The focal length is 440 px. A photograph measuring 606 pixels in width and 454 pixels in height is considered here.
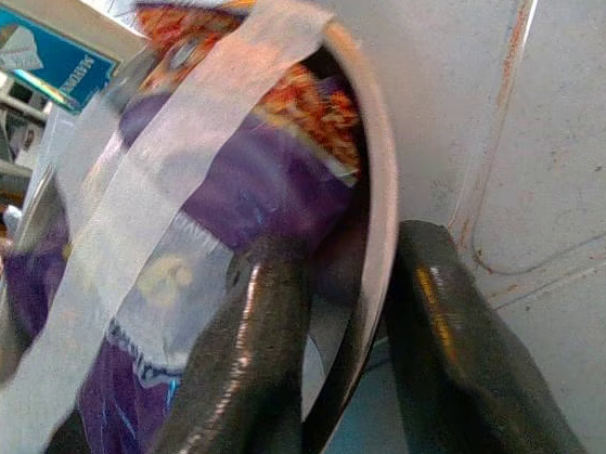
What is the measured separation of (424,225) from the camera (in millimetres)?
91

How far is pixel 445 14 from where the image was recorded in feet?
0.394

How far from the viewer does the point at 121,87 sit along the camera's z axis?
0.169 m

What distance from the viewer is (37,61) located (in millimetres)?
205

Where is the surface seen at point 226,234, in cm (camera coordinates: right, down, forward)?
(-1.8, 0.2, 10.4)

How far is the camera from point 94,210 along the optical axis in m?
0.136

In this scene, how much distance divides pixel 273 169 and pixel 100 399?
7.6 centimetres

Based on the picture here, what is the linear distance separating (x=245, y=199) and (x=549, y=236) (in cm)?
6.4

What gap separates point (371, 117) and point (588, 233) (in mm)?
48

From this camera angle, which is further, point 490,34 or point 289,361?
point 490,34

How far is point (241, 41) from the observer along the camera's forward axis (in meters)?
0.122

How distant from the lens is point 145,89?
0.488ft

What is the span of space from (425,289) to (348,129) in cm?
4.4

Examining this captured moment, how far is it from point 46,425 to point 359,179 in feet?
0.379

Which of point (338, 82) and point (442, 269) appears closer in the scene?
point (442, 269)

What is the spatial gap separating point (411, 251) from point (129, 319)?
0.248 feet

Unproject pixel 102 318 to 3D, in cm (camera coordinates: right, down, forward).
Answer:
(-5.5, 2.5, 12.0)

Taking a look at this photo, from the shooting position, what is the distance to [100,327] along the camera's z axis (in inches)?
4.73

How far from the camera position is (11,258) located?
17.7cm

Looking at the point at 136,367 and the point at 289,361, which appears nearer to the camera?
the point at 289,361

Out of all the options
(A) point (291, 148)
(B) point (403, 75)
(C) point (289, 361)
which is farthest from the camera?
(B) point (403, 75)

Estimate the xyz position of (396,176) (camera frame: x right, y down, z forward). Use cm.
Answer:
(1.8, -1.0, 8.5)

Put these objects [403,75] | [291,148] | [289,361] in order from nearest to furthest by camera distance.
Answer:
[289,361] < [291,148] < [403,75]
